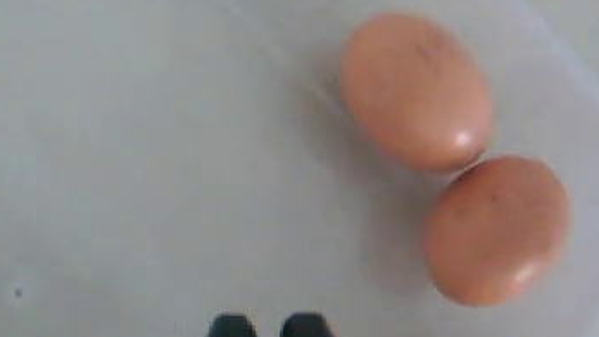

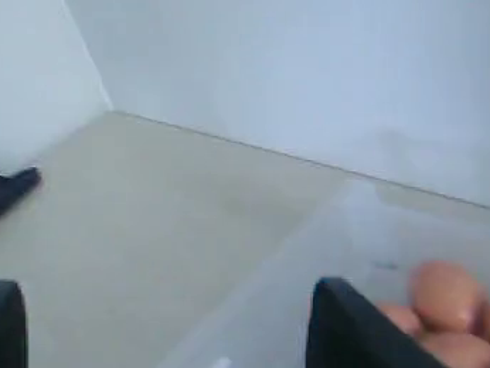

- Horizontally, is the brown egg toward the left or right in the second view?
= right
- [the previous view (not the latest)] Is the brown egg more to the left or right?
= right
